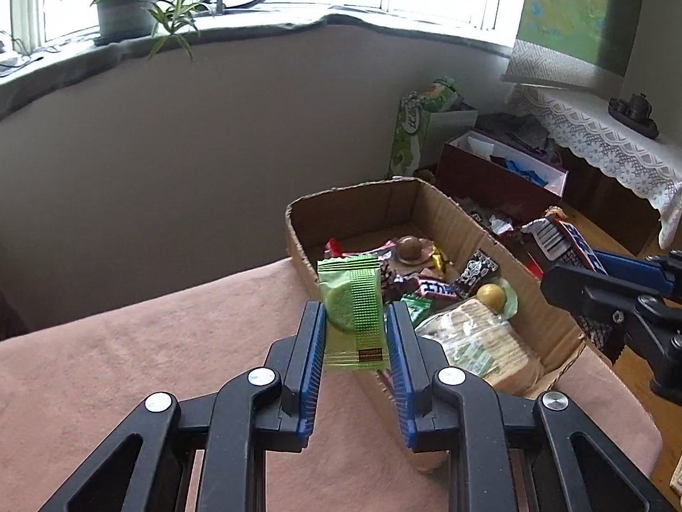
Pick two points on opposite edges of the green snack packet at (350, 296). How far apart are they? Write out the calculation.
True size ≈ 4.4 cm
Endpoints: (347, 256), (356, 369)
Size in pixels = √((356 − 347)² + (369 − 256)²) = 113 px
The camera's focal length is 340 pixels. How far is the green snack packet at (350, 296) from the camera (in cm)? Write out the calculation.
Depth = focal length × true size / size in pixels = 340 × 4.4 / 113 = 13.2 cm
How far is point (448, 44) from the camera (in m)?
0.83
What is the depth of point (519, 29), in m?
0.87
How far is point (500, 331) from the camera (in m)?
0.25
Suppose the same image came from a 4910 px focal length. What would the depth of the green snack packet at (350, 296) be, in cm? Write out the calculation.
Depth = focal length × true size / size in pixels = 4910 × 4.4 / 113 = 191.2 cm
